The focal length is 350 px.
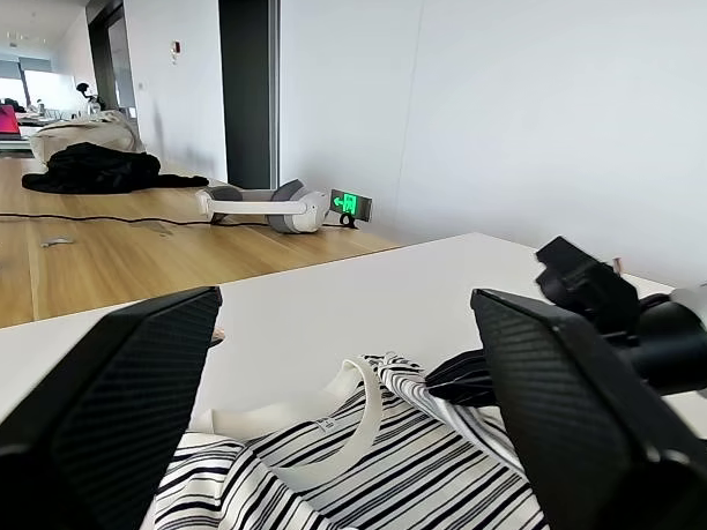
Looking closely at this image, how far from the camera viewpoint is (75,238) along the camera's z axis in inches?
24.38

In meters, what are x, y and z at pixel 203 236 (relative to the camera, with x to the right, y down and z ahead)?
(-0.304, -0.058, 0.716)

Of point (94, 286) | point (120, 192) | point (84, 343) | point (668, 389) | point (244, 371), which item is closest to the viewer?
point (84, 343)

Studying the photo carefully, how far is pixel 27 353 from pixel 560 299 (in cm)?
43.6

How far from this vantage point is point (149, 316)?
0.069 metres

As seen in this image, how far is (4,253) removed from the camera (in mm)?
529

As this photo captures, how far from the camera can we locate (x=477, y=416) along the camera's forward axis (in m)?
0.211

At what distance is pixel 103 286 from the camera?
0.461 meters

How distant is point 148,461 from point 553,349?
0.078m

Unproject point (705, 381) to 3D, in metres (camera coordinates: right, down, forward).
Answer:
(0.195, 0.065, 0.188)

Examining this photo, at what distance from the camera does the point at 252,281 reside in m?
0.518

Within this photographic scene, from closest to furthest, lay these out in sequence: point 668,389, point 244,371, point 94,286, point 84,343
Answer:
point 84,343, point 668,389, point 244,371, point 94,286

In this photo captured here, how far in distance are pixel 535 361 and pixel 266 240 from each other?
0.703 meters

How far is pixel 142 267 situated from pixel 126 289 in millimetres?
81

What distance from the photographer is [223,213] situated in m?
0.776

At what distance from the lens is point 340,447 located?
252mm

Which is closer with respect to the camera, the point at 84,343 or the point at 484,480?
the point at 84,343

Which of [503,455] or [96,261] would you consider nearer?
[503,455]

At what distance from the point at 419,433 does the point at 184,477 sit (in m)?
0.167

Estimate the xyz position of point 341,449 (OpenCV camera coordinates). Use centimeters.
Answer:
(-0.9, 13.5, 25.0)

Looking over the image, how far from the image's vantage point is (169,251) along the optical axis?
0.611 metres

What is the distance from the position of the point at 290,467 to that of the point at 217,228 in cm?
64.5

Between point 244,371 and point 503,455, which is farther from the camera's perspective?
point 244,371
